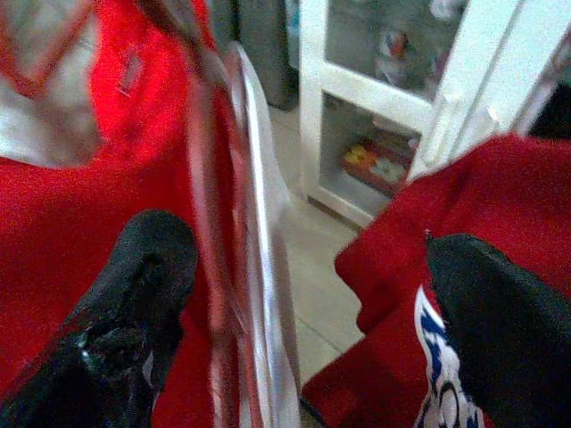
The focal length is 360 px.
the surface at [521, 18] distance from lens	47 centimeters.
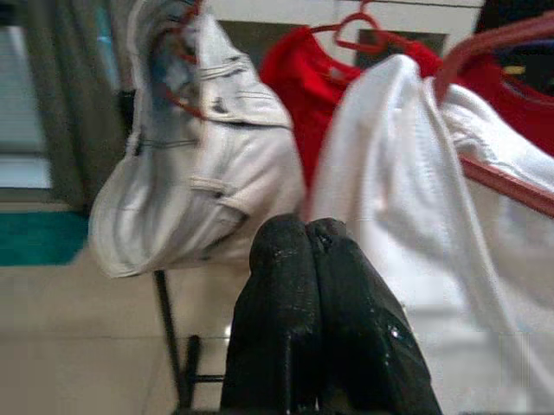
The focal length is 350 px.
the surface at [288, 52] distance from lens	51 centimeters.
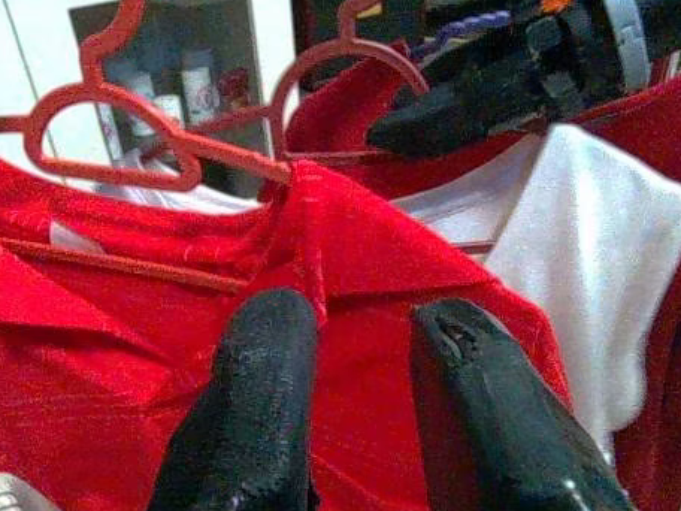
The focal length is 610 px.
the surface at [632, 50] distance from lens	27 centimeters.
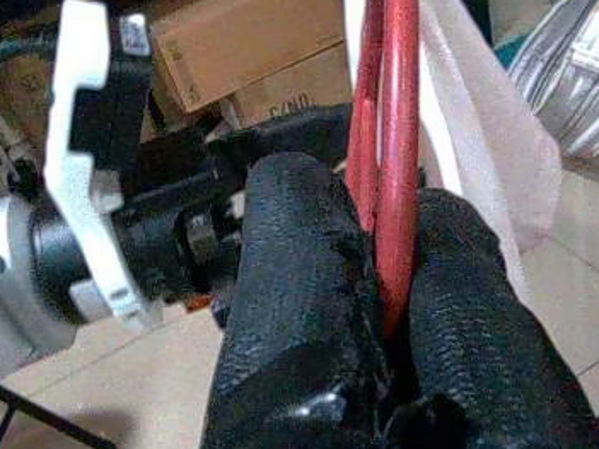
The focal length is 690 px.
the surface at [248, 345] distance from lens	6 centimeters.
